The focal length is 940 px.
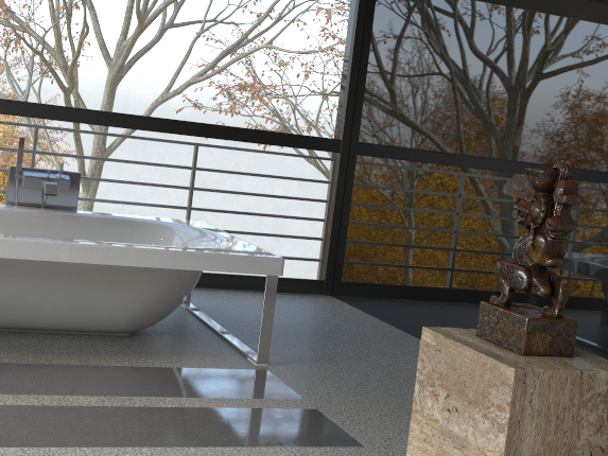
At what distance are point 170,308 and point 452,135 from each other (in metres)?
1.88

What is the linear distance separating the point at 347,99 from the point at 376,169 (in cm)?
62

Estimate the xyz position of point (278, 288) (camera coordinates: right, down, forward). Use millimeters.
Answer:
(-176, 411, 6437)

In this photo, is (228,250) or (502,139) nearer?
(228,250)

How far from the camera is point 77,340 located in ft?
14.3

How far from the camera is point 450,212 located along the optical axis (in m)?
5.26

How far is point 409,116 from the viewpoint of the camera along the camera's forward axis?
5756 mm

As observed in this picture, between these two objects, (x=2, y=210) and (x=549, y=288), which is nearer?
(x=549, y=288)

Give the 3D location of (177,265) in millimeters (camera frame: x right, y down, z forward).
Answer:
(-557, 165, 4143)

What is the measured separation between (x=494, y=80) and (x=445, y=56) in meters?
0.55

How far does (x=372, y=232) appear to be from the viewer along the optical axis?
6082 millimetres

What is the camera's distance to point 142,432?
324cm

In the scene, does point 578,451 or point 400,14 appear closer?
point 578,451

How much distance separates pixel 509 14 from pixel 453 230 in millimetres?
1197

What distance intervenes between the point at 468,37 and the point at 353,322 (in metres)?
1.80

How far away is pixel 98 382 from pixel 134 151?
3.99 metres

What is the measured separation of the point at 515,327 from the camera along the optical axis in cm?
188

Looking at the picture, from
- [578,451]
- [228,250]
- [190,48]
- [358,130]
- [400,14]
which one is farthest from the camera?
[190,48]

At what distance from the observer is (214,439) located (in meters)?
3.27

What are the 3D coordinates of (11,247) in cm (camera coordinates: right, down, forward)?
(-121, 8, 385)

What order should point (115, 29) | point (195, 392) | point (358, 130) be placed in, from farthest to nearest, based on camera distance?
point (115, 29), point (358, 130), point (195, 392)

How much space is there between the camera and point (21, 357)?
13.0 feet

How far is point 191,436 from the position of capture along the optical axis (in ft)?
10.7
